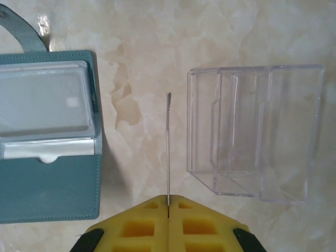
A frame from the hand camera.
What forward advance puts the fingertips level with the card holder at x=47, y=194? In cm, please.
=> ~7.4 centimeters.
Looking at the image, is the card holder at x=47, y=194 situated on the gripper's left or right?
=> Left.
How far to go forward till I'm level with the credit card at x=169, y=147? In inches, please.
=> ~4.4 inches.
